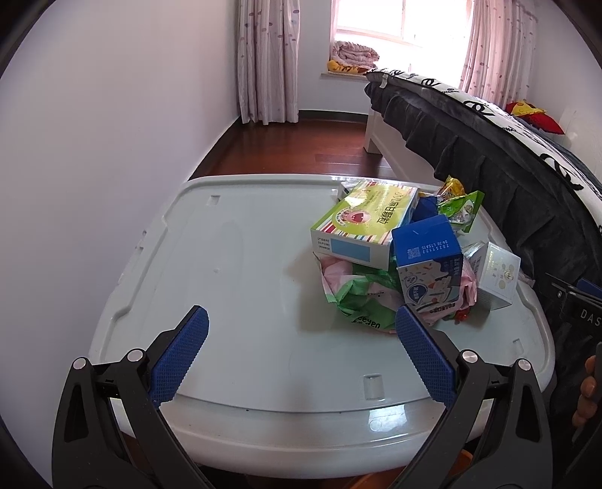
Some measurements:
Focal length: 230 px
Depth comparison of the surface at 377,61 and the surface at 161,80: the farther is the surface at 377,61.
Of the surface at 325,65 and the surface at 431,286, the one with the larger depth is the surface at 325,65.
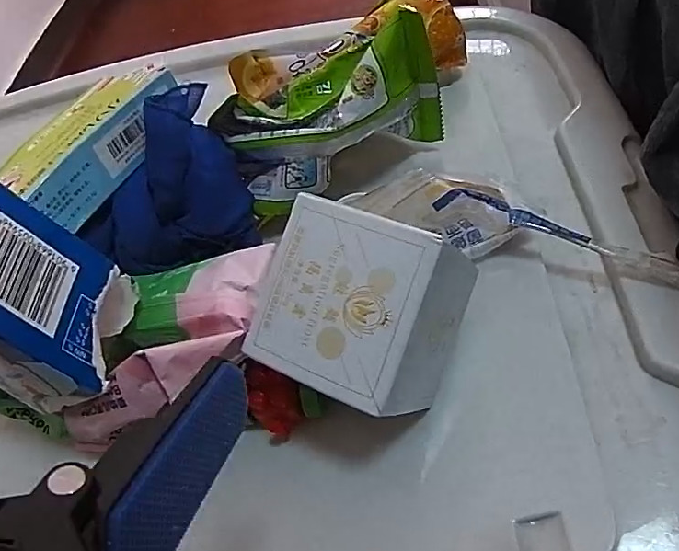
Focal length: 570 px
Depth comparison of the surface at 520,459 and the surface at 43,21: the farther is the surface at 43,21.
Of the surface at 468,453 and the surface at 32,428, the one with the larger depth is the surface at 32,428.
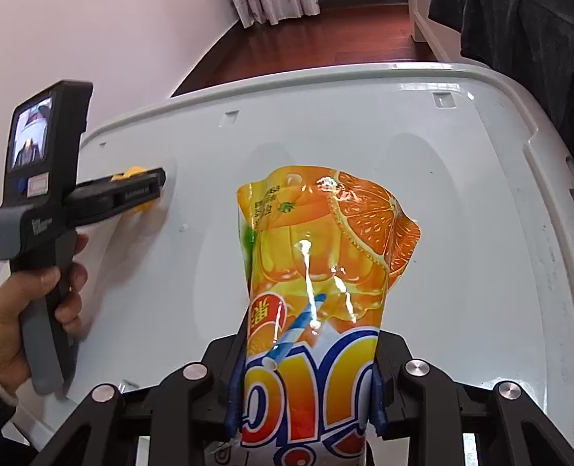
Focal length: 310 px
Depth comparison of the surface at 345,143 and the surface at 255,311: the farther is the surface at 345,143.
Of the surface at 125,263 and the surface at 217,138, the one with the larger depth is the surface at 217,138.
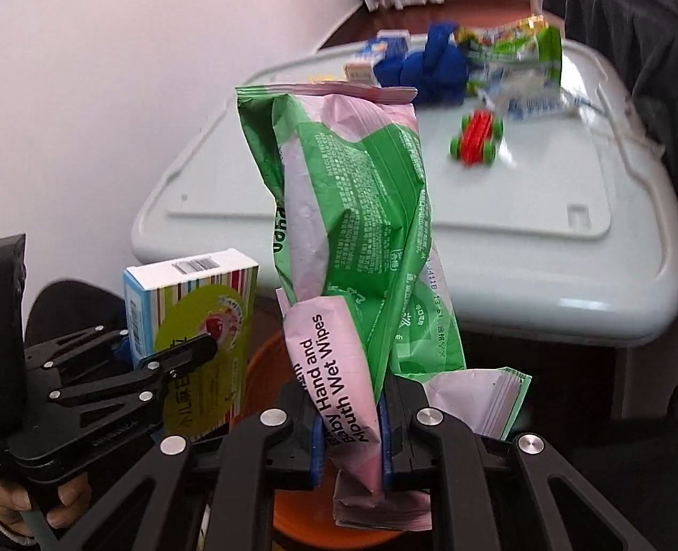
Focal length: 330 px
Depth comparison of the surface at 331,442 and the surface at 277,58: the farther is the surface at 277,58.
Of the surface at 380,354 and the surface at 608,304, the one with the larger depth is the surface at 608,304.
